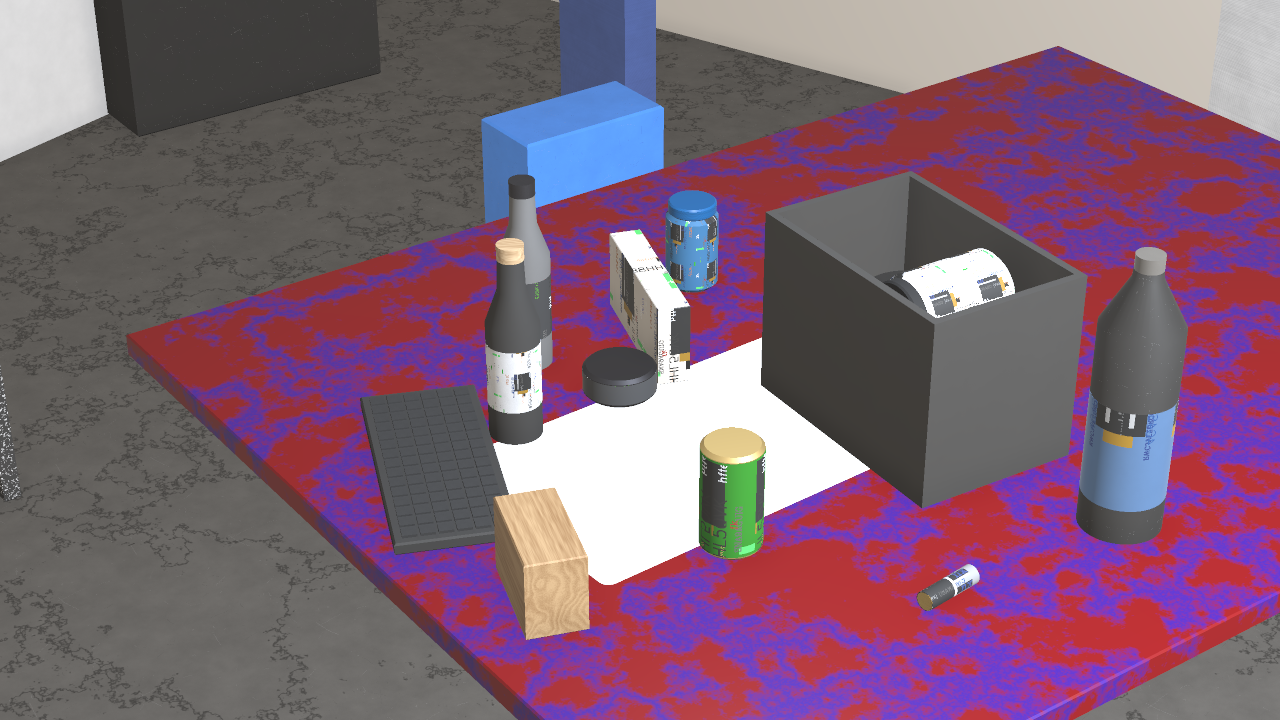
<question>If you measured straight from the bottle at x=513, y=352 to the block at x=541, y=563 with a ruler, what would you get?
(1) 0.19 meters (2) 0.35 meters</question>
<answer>2</answer>
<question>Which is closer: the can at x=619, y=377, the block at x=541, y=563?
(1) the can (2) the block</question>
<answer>2</answer>
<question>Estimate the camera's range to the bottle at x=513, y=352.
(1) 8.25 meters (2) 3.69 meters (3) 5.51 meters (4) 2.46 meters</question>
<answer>4</answer>
